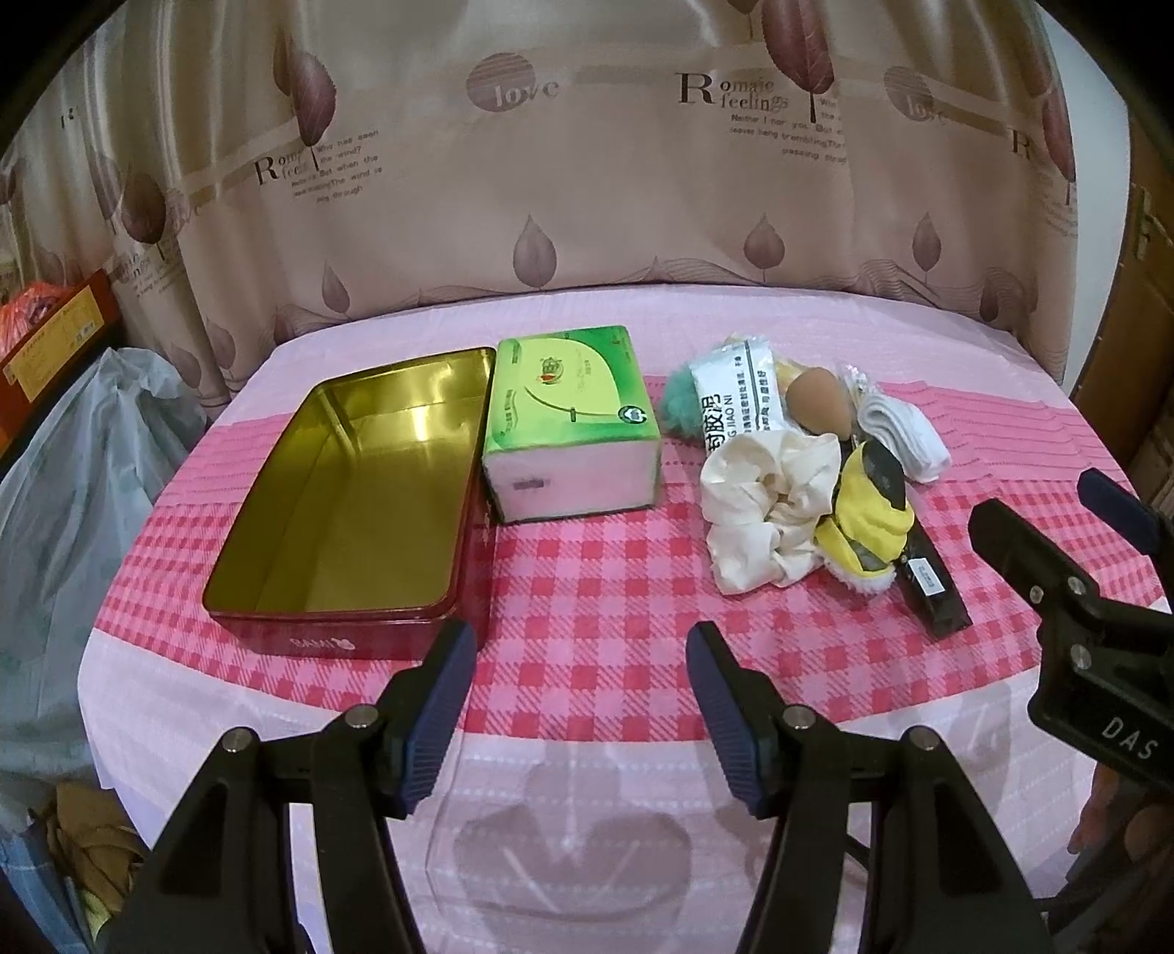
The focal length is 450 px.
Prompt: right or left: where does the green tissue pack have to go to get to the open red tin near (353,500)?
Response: left

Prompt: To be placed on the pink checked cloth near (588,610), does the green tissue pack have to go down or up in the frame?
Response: down

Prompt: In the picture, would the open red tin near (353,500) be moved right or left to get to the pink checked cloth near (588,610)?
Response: right

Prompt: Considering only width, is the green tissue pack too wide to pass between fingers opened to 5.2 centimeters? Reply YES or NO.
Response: YES

